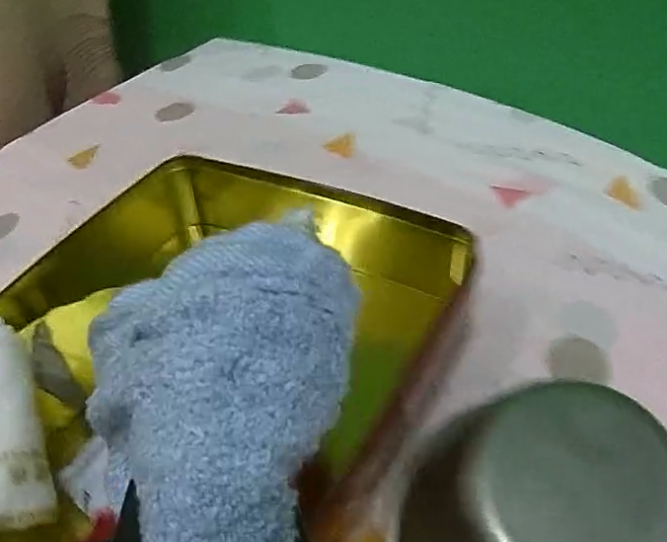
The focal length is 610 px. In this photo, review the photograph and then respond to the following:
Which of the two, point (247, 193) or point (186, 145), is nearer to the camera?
point (247, 193)

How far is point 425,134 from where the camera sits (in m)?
0.421

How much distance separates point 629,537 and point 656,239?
21.9 centimetres

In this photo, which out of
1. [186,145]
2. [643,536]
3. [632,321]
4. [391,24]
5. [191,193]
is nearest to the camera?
[643,536]

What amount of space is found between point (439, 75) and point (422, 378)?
33.3 centimetres

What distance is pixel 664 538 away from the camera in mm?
160

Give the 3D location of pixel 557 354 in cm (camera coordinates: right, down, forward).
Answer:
(10.6, 3.6, 26.9)

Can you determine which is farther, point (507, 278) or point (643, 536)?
point (507, 278)

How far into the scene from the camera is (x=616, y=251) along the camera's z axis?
322mm

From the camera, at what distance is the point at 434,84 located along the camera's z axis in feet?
1.580

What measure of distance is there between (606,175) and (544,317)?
149 millimetres

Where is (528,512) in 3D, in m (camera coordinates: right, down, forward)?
(0.063, 0.071, 0.170)

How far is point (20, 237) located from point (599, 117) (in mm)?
413

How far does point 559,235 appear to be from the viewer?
0.334m

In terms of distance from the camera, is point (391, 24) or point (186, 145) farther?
point (391, 24)

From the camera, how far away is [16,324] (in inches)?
9.84

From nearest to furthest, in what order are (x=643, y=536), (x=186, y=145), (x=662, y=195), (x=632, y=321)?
(x=643, y=536), (x=632, y=321), (x=662, y=195), (x=186, y=145)

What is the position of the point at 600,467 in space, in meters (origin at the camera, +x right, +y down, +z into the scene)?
(0.091, 0.061, 0.180)

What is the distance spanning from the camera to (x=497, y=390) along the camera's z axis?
0.839 ft

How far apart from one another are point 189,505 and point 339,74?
46.3 cm

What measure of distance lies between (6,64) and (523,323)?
1.616 ft

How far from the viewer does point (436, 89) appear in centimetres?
47.5

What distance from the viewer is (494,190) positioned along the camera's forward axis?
36.8 cm
